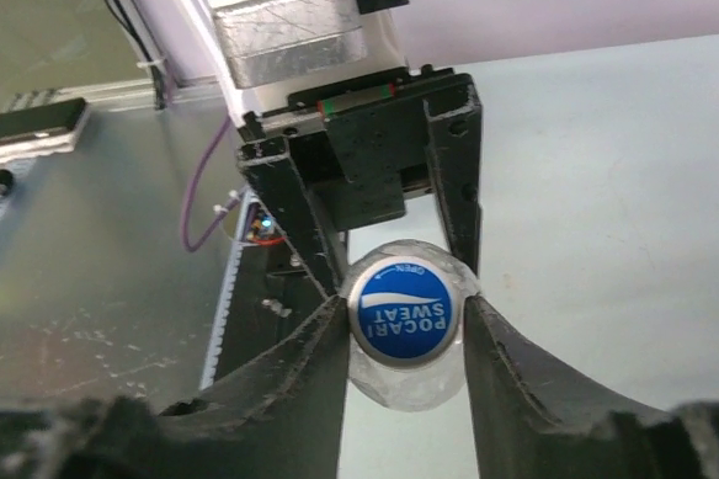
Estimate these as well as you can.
**Question:** In 3D, how far are the fingertips from the blue-labelled bottle at pixel (x=409, y=286) (inches)? Reply in plain English.
**Answer:** The distance separating the blue-labelled bottle at pixel (x=409, y=286) from the fingertips is 0.6 inches.

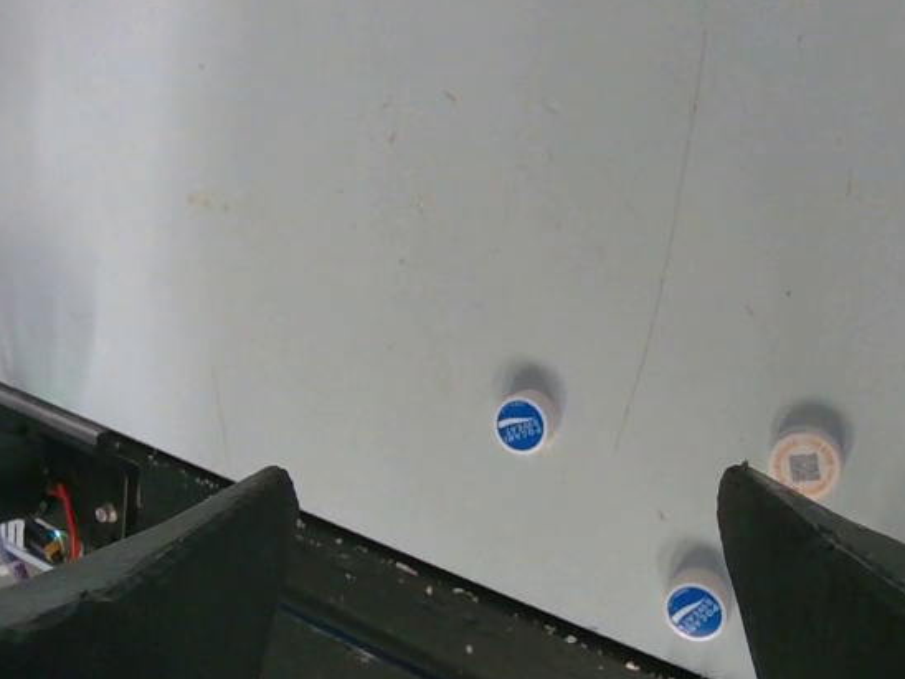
**Question:** In 3D, how far are the fingertips from the white cap at pixel (x=529, y=420) (inches)? Reply in plain English.
**Answer:** The distance separating the white cap at pixel (x=529, y=420) from the fingertips is 7.5 inches.

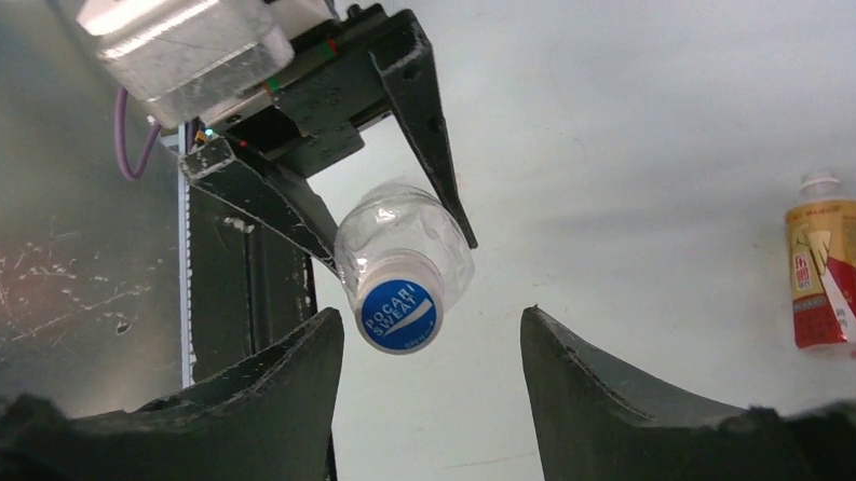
**Question:** In 3D, how far are the fingertips from the blue-labelled bottle at pixel (x=404, y=259) (inches)? Reply in plain English.
**Answer:** The distance separating the blue-labelled bottle at pixel (x=404, y=259) from the fingertips is 1.1 inches.

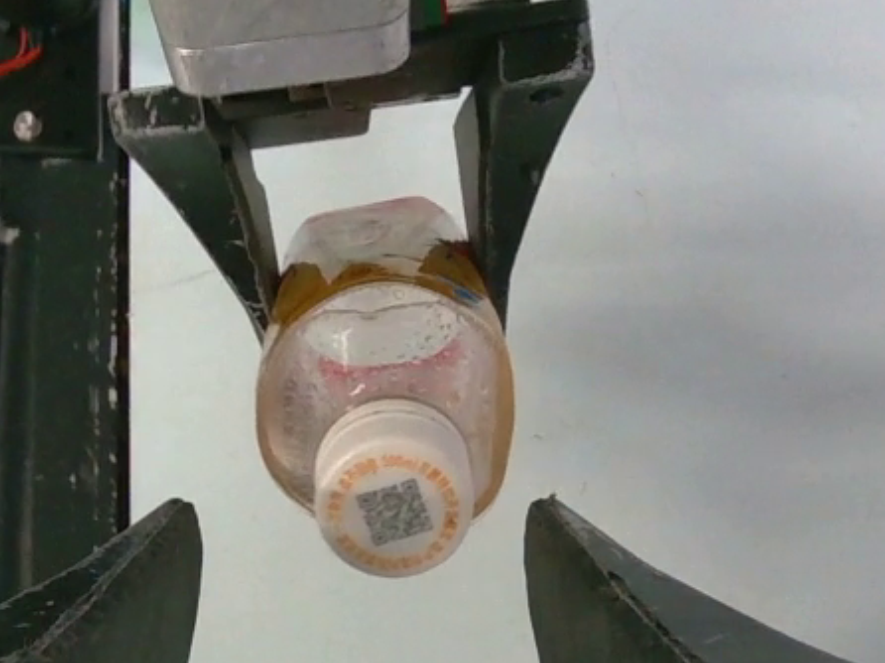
**Question:** In 3D, how far are the fingertips from the yellow-labelled bottle at pixel (x=383, y=378) (inches)? Reply in plain English.
**Answer:** The distance separating the yellow-labelled bottle at pixel (x=383, y=378) from the fingertips is 1.6 inches.

